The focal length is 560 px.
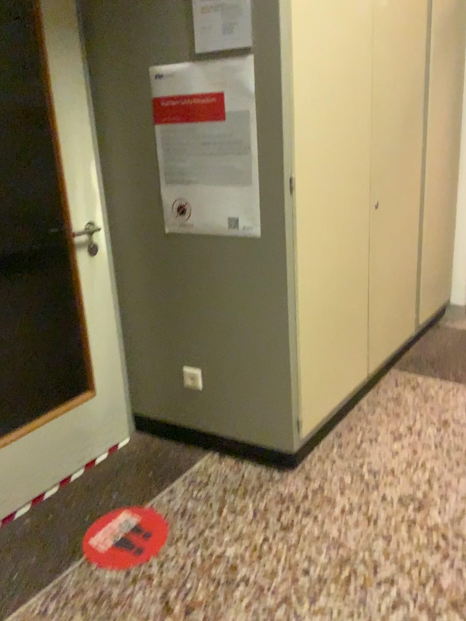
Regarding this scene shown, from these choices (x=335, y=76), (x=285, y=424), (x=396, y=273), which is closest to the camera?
(x=335, y=76)

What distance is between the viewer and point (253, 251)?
6.59ft

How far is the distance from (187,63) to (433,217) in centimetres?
193

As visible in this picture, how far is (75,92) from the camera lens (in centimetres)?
206

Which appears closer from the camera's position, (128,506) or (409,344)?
(128,506)

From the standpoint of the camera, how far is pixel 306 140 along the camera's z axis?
6.30ft

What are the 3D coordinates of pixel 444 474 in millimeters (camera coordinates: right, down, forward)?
(816, 634, 2197)

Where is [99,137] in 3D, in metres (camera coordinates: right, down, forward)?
(-0.52, -0.67, 2.17)

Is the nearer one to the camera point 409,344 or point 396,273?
point 396,273

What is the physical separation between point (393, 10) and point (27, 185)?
3.04m

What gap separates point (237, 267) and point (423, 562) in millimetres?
1147

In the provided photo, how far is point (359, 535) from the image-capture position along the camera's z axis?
1.93 metres

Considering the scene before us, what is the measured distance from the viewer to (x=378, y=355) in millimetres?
2813

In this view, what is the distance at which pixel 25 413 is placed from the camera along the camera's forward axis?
2.25 m

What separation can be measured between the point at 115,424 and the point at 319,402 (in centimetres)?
91

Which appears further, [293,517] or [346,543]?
[293,517]

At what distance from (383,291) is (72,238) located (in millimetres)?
1463

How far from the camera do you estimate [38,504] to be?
2.20 metres

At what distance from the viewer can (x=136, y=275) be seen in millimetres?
2331

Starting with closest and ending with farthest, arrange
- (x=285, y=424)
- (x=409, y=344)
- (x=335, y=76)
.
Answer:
(x=335, y=76) < (x=285, y=424) < (x=409, y=344)

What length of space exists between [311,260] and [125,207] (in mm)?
773

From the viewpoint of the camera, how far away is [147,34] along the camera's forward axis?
194cm

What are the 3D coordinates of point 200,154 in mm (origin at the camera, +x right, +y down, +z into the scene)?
(-116, -556, 1983)
